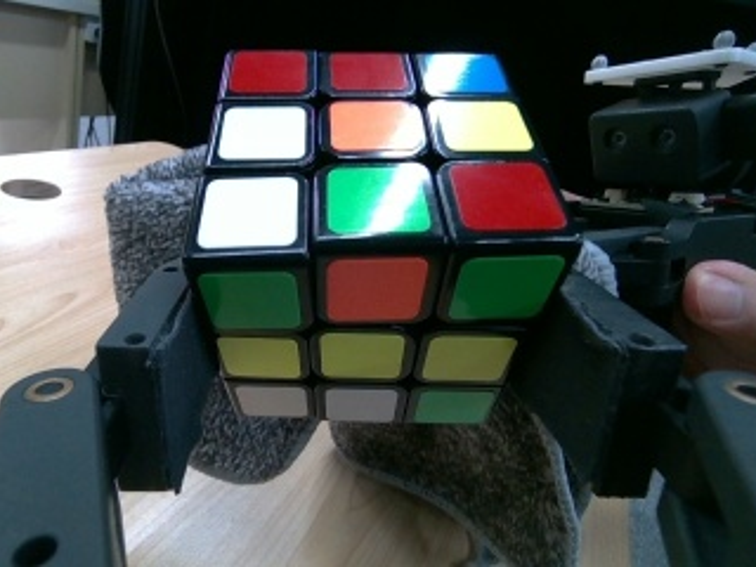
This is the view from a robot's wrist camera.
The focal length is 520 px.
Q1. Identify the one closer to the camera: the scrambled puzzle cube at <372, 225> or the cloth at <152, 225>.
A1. The scrambled puzzle cube.

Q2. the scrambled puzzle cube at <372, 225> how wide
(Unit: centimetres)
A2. 6.1 centimetres.

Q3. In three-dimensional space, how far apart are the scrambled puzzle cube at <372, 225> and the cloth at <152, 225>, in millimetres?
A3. 101 millimetres.

